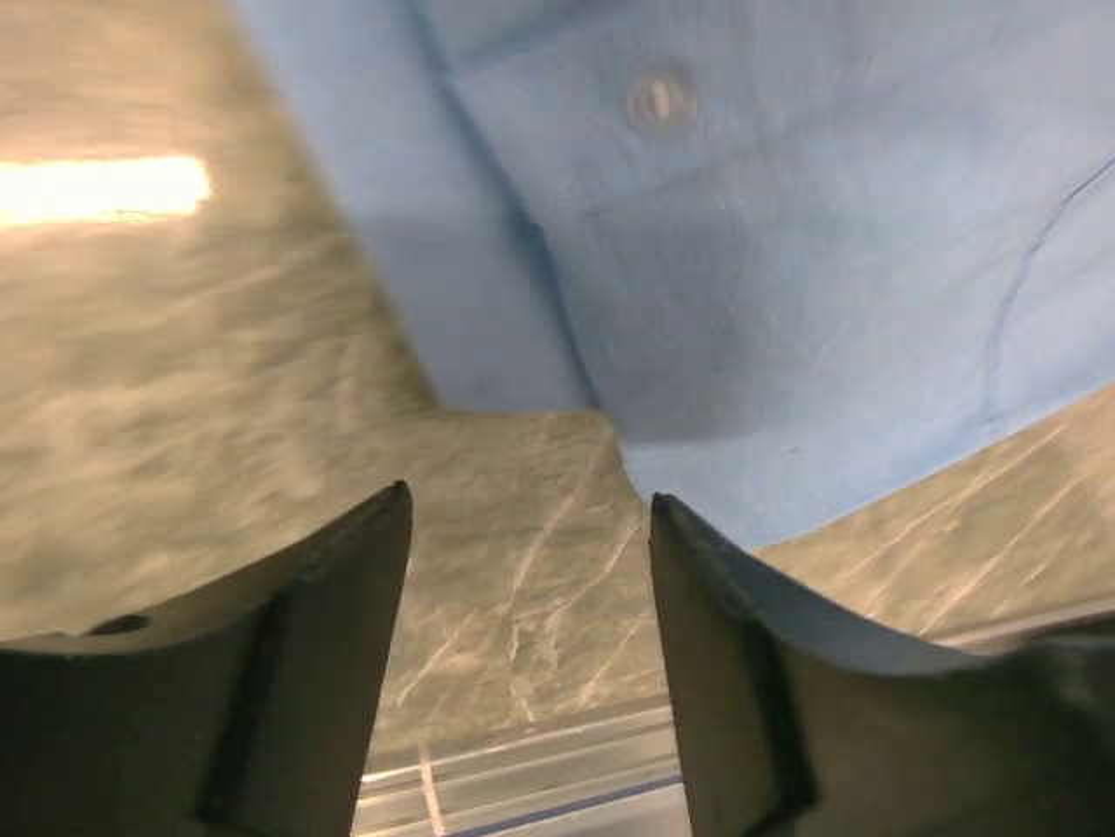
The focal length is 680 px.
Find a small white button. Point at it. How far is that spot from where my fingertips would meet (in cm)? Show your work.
Where the fingertips would meet: pixel (527, 504), depth ≈ 14.9 cm
Small white button: pixel (664, 100), depth ≈ 13.5 cm
Ahead = object depth - fingertip depth = 13.5 - 14.9 = -1.4 cm
Right of the fingertips ≈ 2.8 cm
Down from the fingertips ≈ -8.2 cm
Distance = sqrt(ahead^2 + right^2 + down^2) = sqrt((-1.4)^2 + 2.8^2 + (-8.2)^2) = 8.8 cm
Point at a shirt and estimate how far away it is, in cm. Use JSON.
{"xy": [798, 236], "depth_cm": 15.4}
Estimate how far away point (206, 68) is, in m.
0.117
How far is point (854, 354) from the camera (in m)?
0.176
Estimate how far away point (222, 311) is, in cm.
14.2
